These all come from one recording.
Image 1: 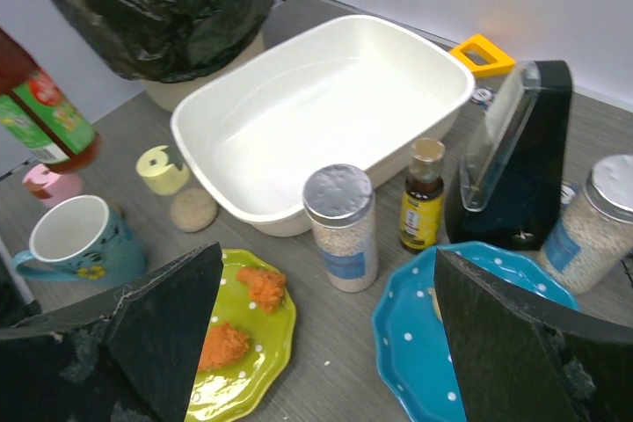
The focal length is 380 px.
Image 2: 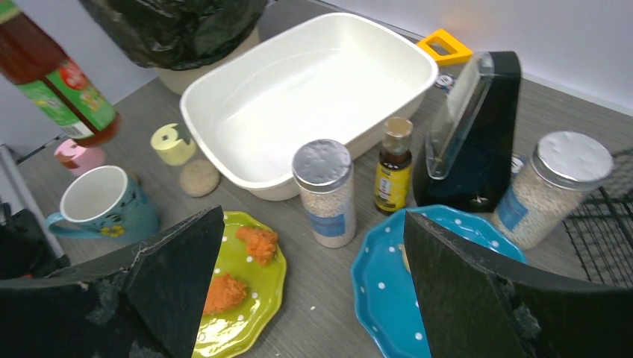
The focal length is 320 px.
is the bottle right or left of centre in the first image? left
